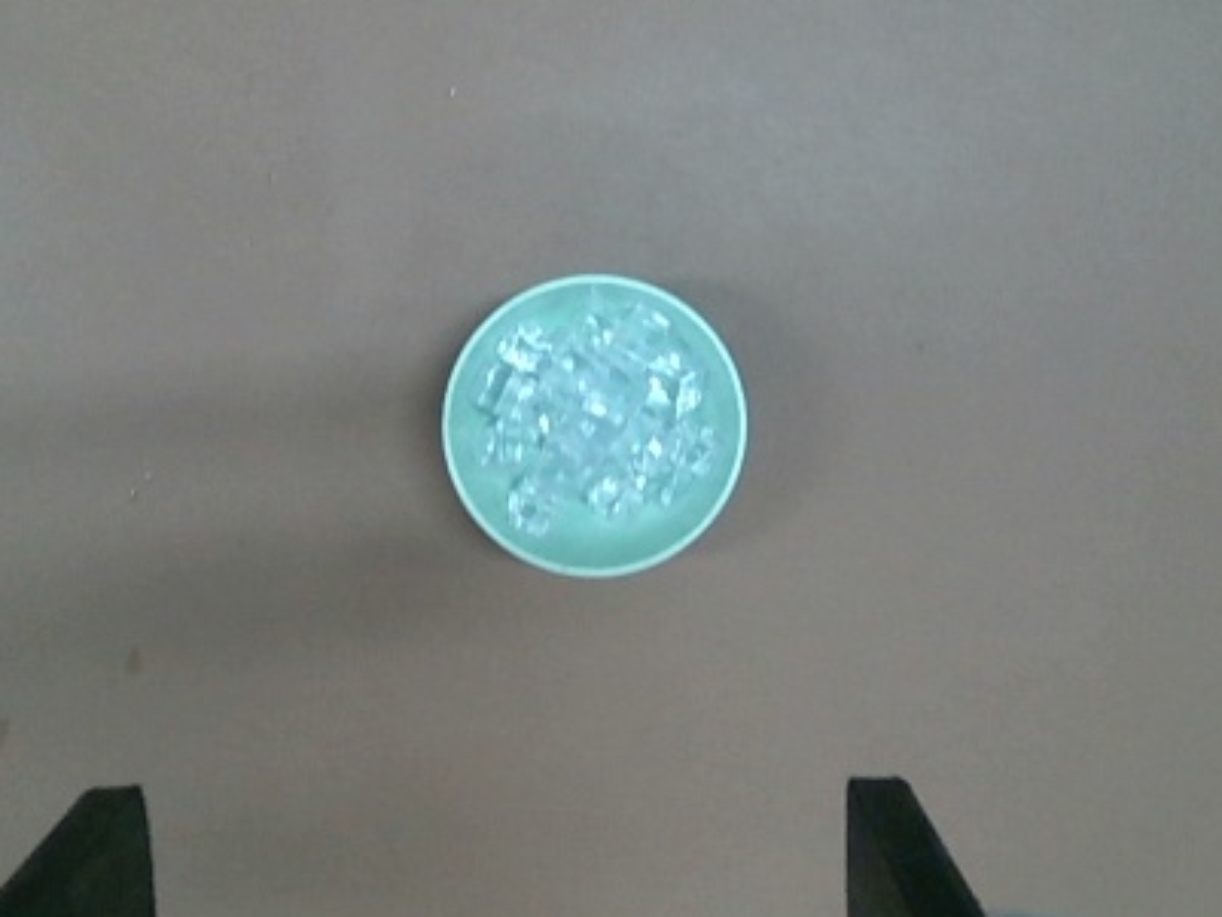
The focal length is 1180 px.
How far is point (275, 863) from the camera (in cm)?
60.2
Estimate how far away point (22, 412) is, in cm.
57.5
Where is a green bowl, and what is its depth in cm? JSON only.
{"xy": [586, 543], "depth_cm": 54.5}
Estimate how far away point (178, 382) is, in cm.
57.3
